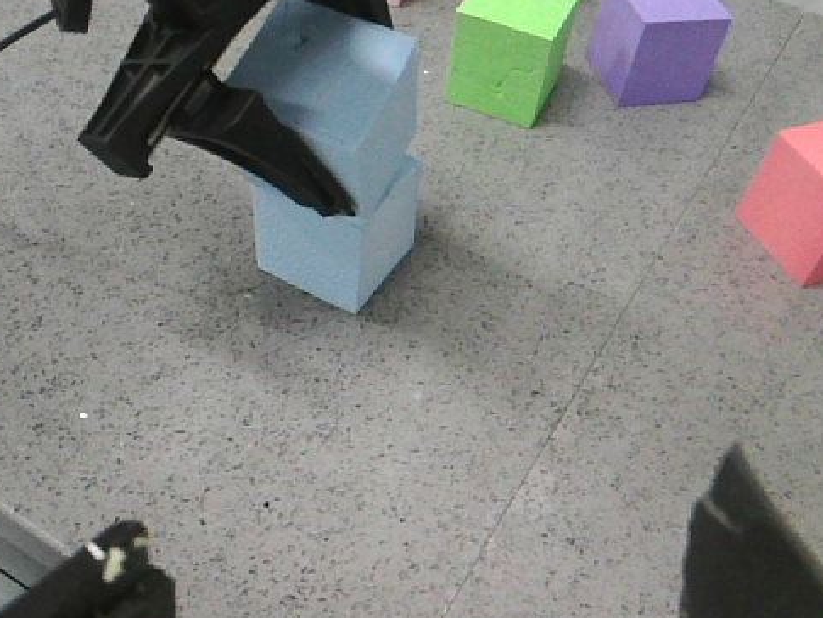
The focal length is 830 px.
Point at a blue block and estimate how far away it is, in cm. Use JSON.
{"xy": [336, 75], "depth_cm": 33.1}
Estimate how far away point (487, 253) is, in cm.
45.3
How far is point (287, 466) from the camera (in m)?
0.359
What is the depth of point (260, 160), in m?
0.316
